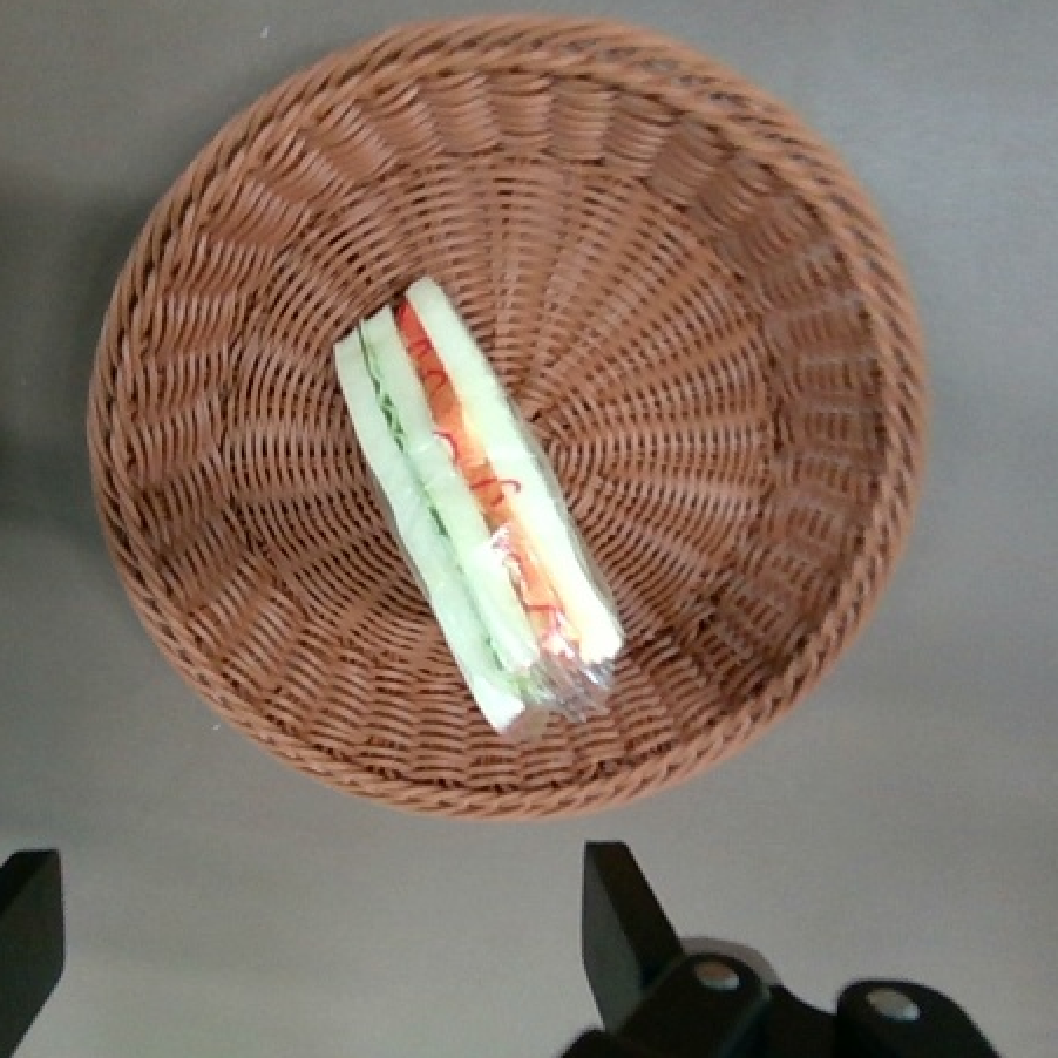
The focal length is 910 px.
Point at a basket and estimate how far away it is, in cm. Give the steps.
Position in the image: (238, 238)
Edges: (87, 417), (923, 417)
Size in the image = 923 - 87 = 836 px
True size ≈ 29.0 cm
Distance from the camera = focal length · true size / size in the image = 910 · 29.0 / 836 = 31.6 cm
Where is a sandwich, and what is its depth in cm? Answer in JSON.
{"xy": [475, 505], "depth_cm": 27.9}
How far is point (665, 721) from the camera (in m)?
0.37
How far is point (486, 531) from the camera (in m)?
0.28
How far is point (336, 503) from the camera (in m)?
0.37
